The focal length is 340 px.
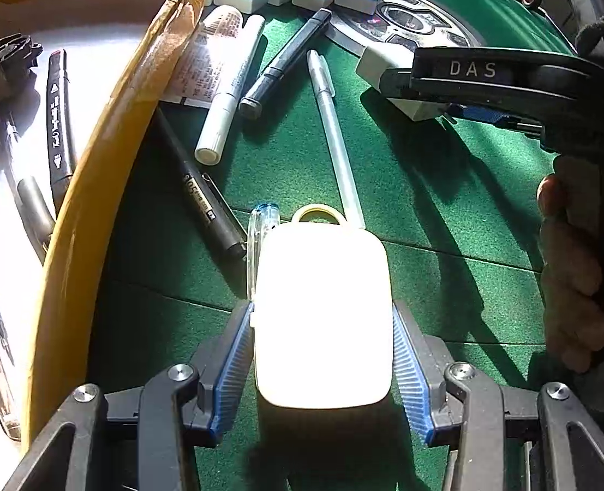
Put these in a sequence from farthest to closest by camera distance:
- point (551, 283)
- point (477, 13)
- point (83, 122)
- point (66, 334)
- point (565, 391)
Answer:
point (477, 13)
point (83, 122)
point (551, 283)
point (66, 334)
point (565, 391)

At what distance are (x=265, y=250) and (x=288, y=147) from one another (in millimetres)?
89

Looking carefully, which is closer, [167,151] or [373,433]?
[373,433]

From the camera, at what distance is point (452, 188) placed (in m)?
0.194

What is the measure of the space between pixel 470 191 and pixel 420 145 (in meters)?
0.045

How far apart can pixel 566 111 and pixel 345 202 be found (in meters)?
0.114

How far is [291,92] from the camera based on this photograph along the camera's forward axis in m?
0.202

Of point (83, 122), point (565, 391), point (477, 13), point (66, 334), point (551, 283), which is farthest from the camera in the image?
point (477, 13)

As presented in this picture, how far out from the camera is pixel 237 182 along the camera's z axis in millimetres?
169

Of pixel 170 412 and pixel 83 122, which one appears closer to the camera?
pixel 170 412

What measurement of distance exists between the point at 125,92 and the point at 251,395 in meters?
0.133

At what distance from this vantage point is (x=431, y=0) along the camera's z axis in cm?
32.6

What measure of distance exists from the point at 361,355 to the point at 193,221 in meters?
0.099

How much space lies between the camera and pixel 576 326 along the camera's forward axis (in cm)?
10.4

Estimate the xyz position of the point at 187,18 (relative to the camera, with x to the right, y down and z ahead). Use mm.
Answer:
(-71, -134, 160)

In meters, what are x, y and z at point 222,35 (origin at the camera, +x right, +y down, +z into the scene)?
(-0.058, -0.146, 0.200)

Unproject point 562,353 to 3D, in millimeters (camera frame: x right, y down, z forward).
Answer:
(115, 51, 112)

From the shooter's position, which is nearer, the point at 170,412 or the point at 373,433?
the point at 170,412

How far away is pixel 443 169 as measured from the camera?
19.9 centimetres

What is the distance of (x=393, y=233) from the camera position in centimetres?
17.3

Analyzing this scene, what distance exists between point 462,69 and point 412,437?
0.159 m

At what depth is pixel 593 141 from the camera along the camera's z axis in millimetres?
81

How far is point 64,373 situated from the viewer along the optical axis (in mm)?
87
